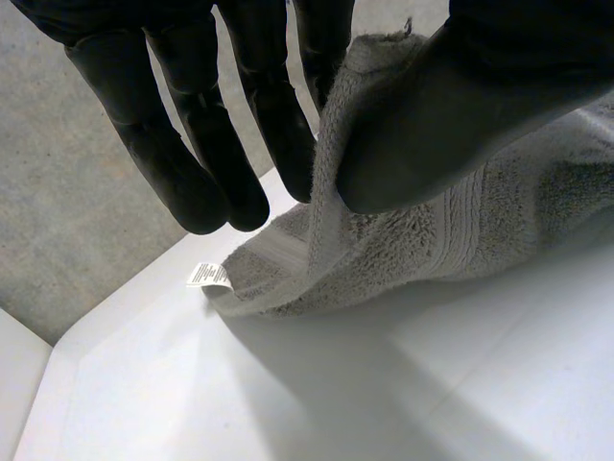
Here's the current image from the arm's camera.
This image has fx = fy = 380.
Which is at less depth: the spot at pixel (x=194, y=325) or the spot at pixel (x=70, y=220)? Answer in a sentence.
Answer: The spot at pixel (x=194, y=325) is nearer the lens.
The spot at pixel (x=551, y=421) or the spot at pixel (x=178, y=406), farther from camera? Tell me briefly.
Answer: Looks like the spot at pixel (x=178, y=406).
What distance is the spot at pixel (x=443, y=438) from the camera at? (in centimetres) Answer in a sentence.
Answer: That's 16.3 cm.
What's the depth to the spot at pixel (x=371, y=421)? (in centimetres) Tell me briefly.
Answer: Maybe 18.8 cm.
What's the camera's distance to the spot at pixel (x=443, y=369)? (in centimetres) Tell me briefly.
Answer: Maybe 19.0 cm.
